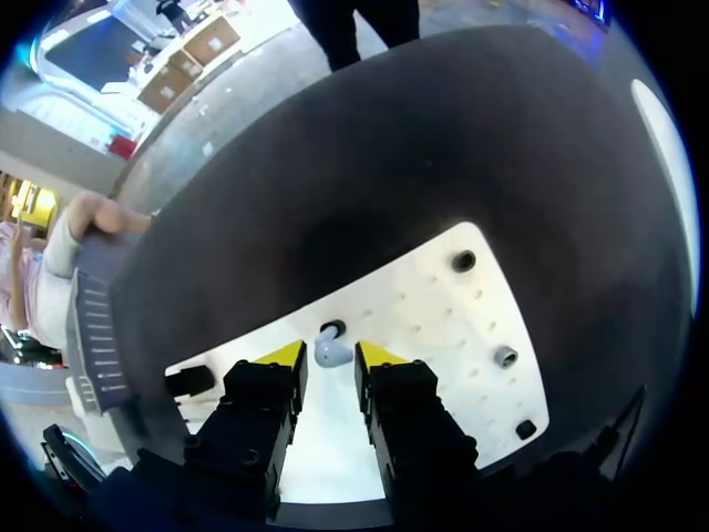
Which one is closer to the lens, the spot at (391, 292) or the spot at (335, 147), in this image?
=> the spot at (391, 292)
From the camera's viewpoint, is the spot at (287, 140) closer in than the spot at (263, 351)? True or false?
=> false
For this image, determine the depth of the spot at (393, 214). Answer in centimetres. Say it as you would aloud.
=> fourteen centimetres
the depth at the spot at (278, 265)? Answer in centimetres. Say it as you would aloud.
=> sixteen centimetres
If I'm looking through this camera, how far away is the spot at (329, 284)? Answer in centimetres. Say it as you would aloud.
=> fourteen centimetres
